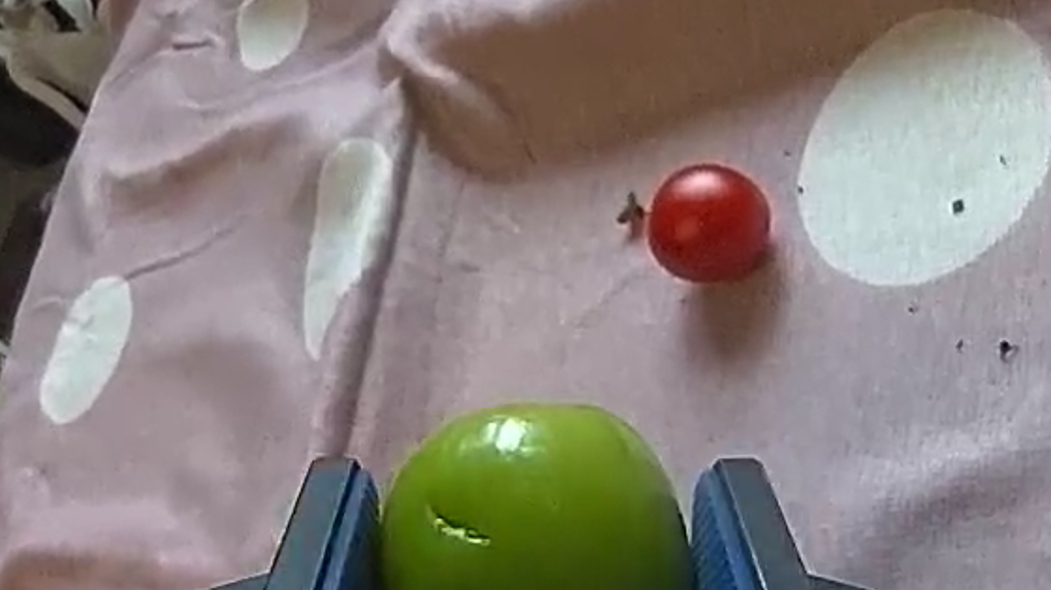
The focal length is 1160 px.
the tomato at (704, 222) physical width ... 2.9 centimetres.
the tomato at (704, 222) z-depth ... 26.4 centimetres.
